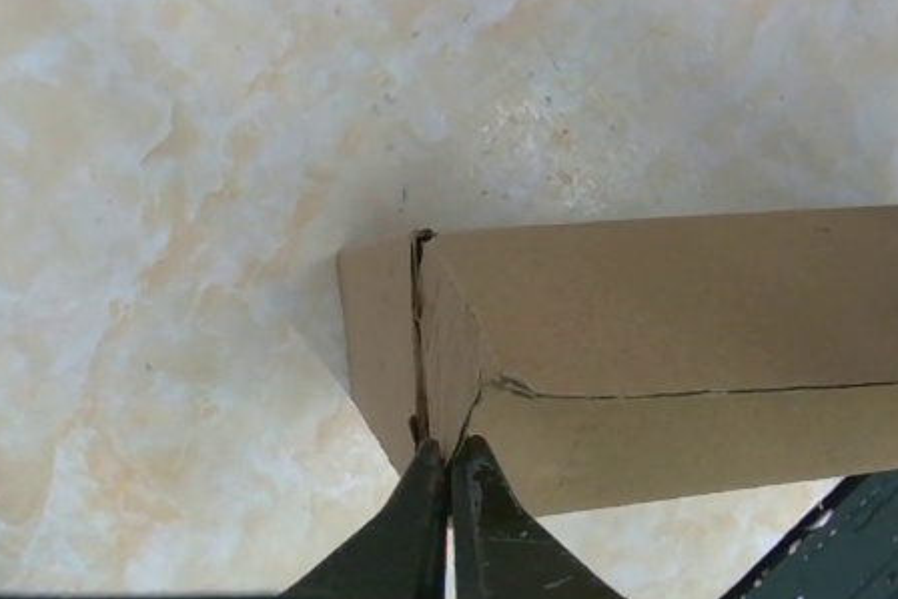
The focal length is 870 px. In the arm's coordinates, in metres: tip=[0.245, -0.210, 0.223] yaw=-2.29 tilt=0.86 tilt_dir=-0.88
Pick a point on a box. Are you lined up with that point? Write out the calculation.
Box: at (834, 297)
Spot straight below the gripper: (362, 383)
Offset right in the picture ≈ 0.073 m
Offset up in the picture ≈ 0.028 m
Picture right, in the arm's axes = (cos(yaw), sin(yaw)) = (cos(-2.29), sin(-2.29)) = (-0.659, -0.752)
Picture up, in the arm's axes = (-sin(yaw), cos(yaw)) = (0.752, -0.659)
Move = offset right * picture right + offset up * picture up = 0.073 * (-0.659, -0.752) + 0.028 * (0.752, -0.659) = (-0.027, -0.073) m
Goal = tip + move = (0.245, -0.210) + (-0.027, -0.073) = (0.218, -0.283) m
Distance to move = sqrt((-0.027)^2 + (-0.073)^2) = 0.078 m
Lined up (within 0.02 m)? 0.078 >= 0.02, so no
